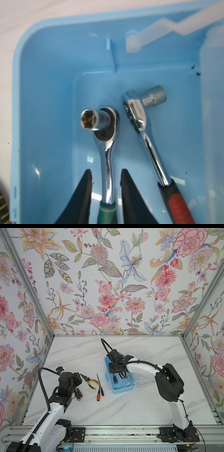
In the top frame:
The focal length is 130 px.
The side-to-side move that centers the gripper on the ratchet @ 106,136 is 3 mm right.
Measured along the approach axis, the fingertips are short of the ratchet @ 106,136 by 33 mm.
